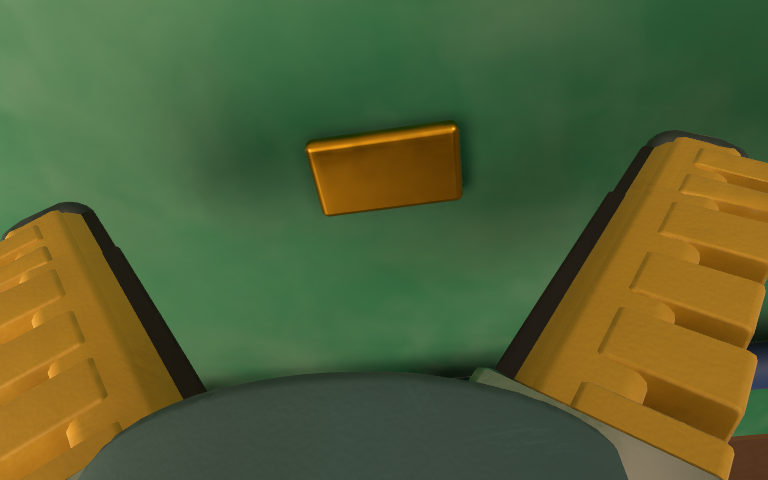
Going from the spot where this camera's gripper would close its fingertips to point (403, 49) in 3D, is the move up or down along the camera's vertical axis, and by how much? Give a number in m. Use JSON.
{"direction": "up", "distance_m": 0.041}

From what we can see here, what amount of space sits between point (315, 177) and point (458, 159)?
0.038 meters

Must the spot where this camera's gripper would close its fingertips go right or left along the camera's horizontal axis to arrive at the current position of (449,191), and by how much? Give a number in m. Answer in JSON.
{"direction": "right", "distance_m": 0.022}

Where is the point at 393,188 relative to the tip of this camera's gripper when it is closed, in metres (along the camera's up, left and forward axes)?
(0.010, -0.006, 0.024)

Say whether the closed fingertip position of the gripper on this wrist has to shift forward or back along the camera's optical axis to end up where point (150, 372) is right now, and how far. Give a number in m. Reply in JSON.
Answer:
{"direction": "back", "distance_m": 0.045}

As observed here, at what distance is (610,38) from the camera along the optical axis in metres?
0.122

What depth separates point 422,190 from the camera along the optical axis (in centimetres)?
14.3

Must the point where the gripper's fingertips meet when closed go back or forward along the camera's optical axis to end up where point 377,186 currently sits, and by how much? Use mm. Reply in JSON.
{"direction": "forward", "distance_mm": 23}

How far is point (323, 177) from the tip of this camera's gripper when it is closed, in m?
0.028

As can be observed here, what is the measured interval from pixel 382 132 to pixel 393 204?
0.022 metres

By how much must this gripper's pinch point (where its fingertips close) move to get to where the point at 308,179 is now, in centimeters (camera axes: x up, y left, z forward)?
(1.3, 1.7, 2.7)

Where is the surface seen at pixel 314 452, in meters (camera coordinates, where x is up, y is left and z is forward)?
(-0.016, 0.005, 0.041)

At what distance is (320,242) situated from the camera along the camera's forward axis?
0.161 metres

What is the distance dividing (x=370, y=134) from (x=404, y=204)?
0.075 feet

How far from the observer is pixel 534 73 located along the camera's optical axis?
0.127 metres

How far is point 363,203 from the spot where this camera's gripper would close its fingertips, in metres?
0.028

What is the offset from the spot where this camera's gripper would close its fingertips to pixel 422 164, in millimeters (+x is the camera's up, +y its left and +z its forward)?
(16, -14, 19)

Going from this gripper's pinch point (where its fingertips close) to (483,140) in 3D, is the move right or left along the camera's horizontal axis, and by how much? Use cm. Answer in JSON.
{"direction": "right", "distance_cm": 3.0}

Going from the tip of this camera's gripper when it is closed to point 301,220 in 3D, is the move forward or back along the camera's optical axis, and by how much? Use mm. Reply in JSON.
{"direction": "forward", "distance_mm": 37}

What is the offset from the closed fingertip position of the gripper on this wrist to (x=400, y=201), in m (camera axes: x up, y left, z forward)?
(0.007, -0.008, 0.027)
